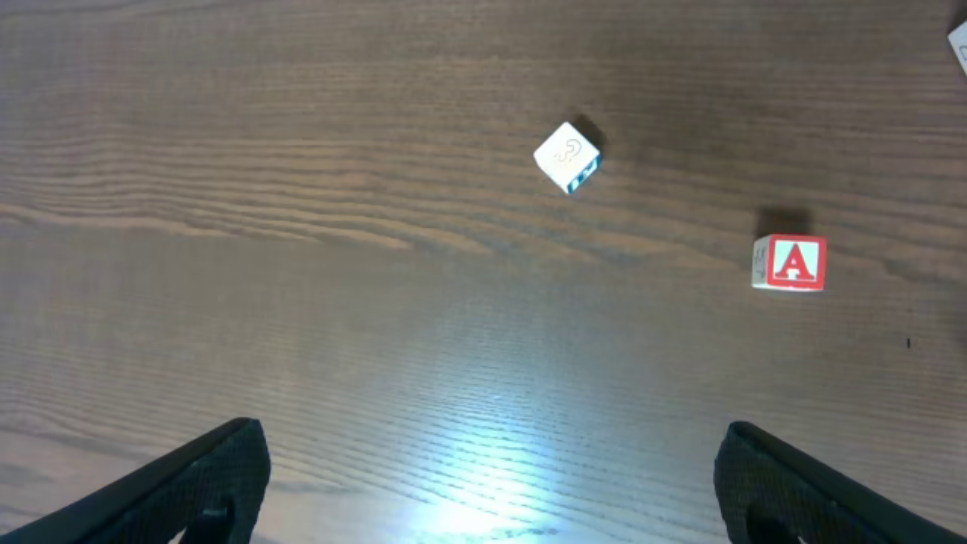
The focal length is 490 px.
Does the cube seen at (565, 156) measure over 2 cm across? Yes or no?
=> Yes.
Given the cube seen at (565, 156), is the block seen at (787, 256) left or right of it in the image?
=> right
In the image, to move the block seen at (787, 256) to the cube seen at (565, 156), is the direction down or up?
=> up
